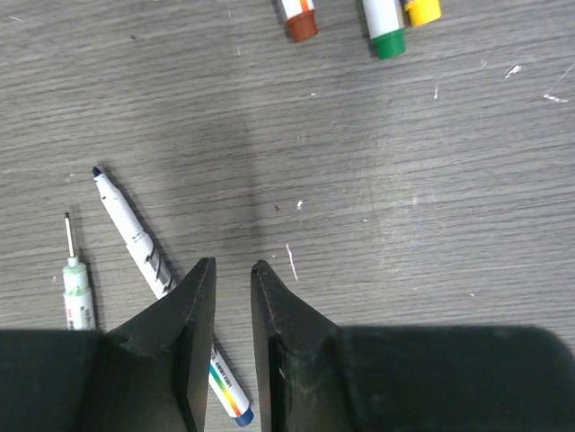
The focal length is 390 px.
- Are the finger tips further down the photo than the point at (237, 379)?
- No.
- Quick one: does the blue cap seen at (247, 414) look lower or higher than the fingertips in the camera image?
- Lower.
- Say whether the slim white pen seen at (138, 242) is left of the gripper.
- Yes.
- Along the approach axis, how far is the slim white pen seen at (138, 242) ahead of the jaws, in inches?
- Approximately 0.5 in.
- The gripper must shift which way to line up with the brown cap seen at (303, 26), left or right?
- Right.
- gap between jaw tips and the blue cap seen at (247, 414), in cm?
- Approximately 7.8 cm.
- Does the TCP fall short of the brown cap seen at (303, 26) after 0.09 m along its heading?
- No.
